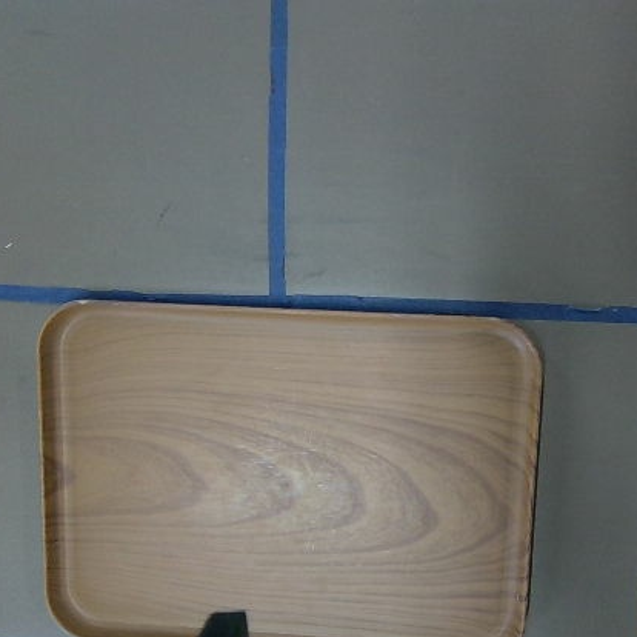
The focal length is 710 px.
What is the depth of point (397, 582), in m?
0.461
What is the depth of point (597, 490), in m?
0.448
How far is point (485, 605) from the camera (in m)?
0.459
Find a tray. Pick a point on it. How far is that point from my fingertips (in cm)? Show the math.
Where the fingertips would meet: pixel (461, 628), depth: about 16.0 cm
Tray: pixel (317, 473), depth: about 45.5 cm
Forward = object depth - fingertip depth = 45.5 - 16.0 = 29.5 cm
Right of the fingertips: about -6.9 cm
Down from the fingertips: about 0.7 cm
Distance = sqrt(forward^2 + right^2 + down^2) = sqrt(29.5^2 + (-6.9)^2 + 0.7^2) = 30.3 cm
